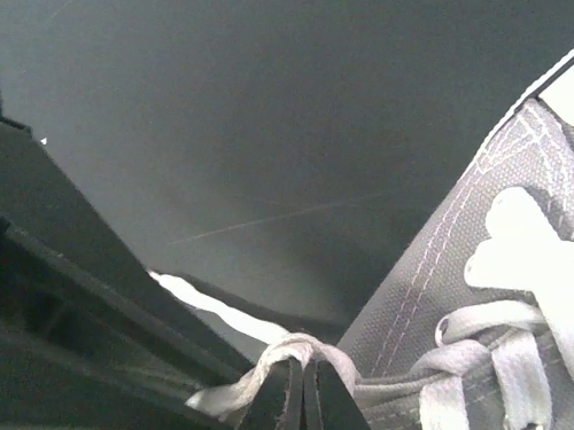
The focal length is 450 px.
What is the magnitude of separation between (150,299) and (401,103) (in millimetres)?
125

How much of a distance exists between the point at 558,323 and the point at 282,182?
0.429 feet

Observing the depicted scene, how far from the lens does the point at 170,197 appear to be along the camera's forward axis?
236mm

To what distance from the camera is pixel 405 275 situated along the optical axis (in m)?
0.115

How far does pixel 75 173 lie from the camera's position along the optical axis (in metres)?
0.296

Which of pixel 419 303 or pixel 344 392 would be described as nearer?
pixel 344 392

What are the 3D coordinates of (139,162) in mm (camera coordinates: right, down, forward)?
(-84, -30, 258)

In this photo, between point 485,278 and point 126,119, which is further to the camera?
point 126,119

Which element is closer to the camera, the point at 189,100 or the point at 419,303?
the point at 419,303

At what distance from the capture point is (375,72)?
0.182 metres

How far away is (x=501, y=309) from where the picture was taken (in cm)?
8.8

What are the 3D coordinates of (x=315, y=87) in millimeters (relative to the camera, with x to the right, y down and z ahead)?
(12, -56, 198)

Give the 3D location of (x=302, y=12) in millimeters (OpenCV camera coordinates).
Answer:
(7, -95, 213)

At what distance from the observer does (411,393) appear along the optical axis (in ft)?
0.298

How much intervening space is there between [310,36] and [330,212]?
85mm

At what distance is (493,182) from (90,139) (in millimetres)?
261

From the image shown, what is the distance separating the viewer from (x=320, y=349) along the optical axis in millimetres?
92

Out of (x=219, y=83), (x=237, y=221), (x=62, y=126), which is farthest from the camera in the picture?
(x=62, y=126)

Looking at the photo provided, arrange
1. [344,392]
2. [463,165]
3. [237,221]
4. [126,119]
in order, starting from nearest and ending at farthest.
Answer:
[344,392] < [463,165] < [237,221] < [126,119]

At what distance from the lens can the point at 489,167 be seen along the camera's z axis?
4.33 inches

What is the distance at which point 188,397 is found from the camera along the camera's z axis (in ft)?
0.303

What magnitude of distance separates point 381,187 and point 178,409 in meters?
0.114
